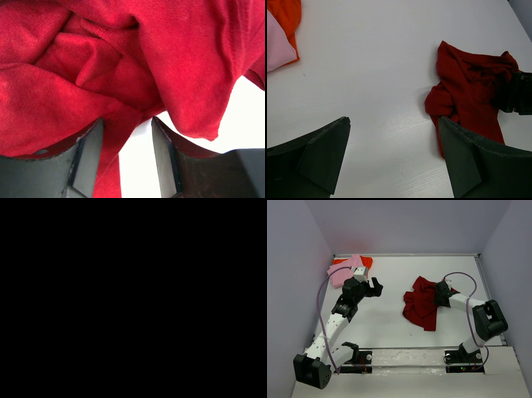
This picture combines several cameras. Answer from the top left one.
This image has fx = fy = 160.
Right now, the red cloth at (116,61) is 0.054 m from the gripper tips.
